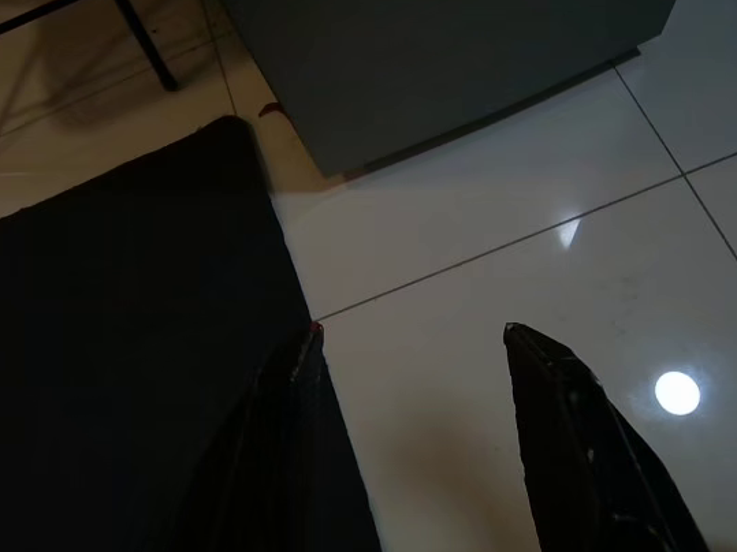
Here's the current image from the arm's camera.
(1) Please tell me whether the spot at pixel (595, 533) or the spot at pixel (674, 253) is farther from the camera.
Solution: the spot at pixel (674, 253)
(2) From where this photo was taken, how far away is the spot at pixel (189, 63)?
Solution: 0.785 m
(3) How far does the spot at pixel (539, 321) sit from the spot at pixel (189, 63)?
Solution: 0.597 m
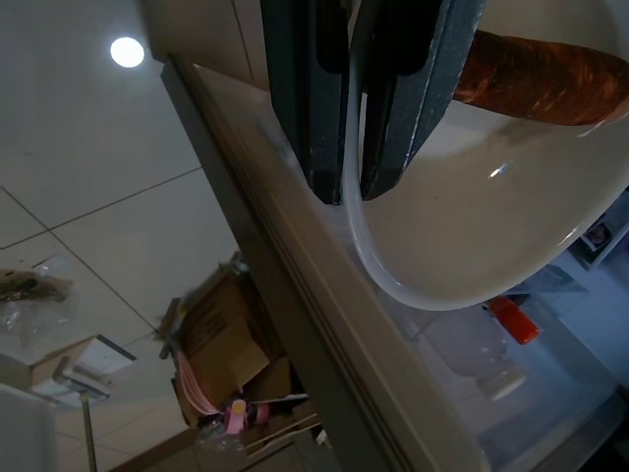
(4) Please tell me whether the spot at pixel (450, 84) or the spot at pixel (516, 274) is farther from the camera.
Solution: the spot at pixel (516, 274)
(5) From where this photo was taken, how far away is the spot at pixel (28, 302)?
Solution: 0.809 m
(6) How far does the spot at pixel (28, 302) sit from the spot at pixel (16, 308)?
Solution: 0.024 m
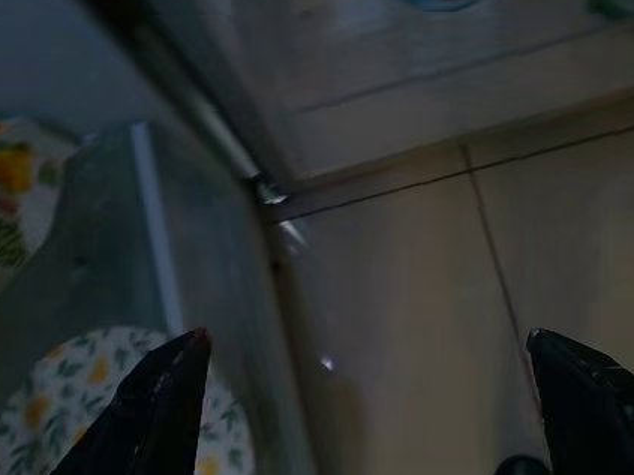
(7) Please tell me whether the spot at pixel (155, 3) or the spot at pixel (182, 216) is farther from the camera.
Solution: the spot at pixel (182, 216)
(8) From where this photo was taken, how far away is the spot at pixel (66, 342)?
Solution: 0.312 m
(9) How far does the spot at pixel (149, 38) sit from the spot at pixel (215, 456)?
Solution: 0.197 m
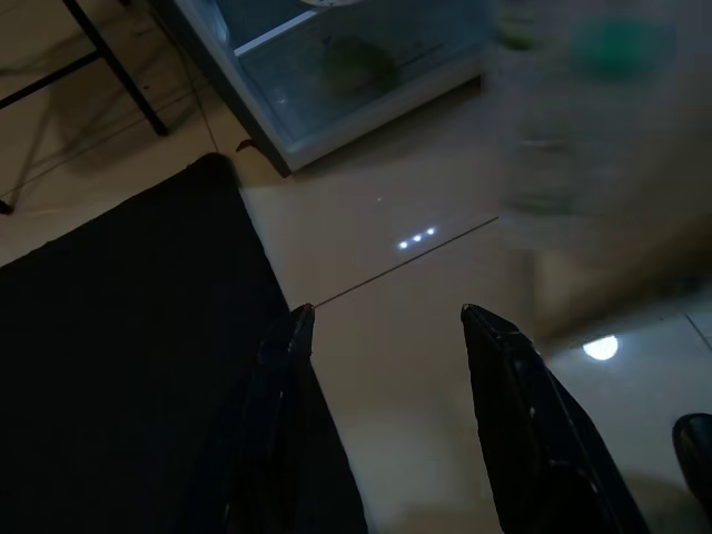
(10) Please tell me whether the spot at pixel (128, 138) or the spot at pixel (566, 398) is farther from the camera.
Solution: the spot at pixel (128, 138)
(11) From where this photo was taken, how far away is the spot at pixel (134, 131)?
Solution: 0.769 m
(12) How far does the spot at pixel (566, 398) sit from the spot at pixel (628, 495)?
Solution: 0.016 m
